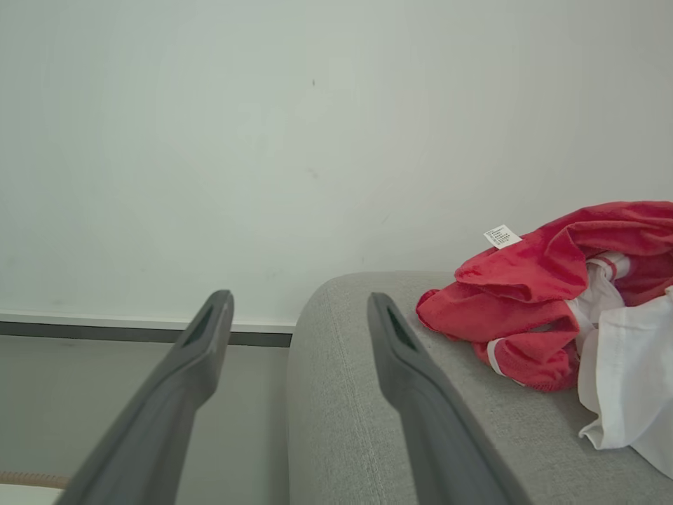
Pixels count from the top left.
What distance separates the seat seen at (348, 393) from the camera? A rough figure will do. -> 13 inches
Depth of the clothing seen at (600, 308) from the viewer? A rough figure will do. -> 11 inches
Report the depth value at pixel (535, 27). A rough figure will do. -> 25 inches
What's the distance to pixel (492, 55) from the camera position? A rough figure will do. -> 26 inches
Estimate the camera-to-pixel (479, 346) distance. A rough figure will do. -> 13 inches
